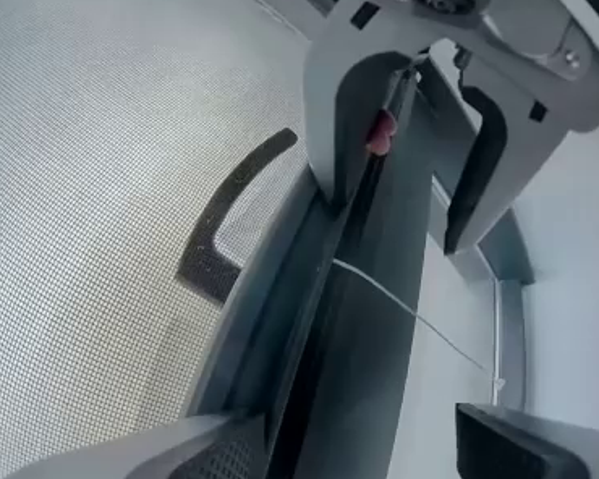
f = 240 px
<question>Distance of the bar located at (301, 397) from the lens?
(A) 86mm
(B) 128mm
(C) 57mm</question>
<answer>A</answer>
<question>Based on this photo, what's the distance between the bar located at (301, 397) and the spot at pixel (514, 93)?
(A) 632mm
(B) 304mm
(C) 70mm
(D) 146mm</question>
<answer>D</answer>
<question>Does the spot at pixel (263, 395) lie beyond 59mm of the camera?
(A) No
(B) Yes</question>
<answer>B</answer>
<question>What is the distance between the spot at pixel (373, 450) and the spot at pixel (501, 196), measured point to point?
(A) 66mm
(B) 98mm
(C) 144mm
(D) 45mm</question>
<answer>C</answer>
<question>What's the depth to the spot at pixel (501, 196)?
(A) 41mm
(B) 89mm</question>
<answer>B</answer>
<question>Can you tell how far the spot at pixel (525, 143) is from the camera?
(A) 72mm
(B) 130mm
(C) 423mm
(D) 234mm</question>
<answer>A</answer>
<question>Could you estimate how far the spot at pixel (415, 227) is from the camera?
(A) 165mm
(B) 317mm</question>
<answer>A</answer>
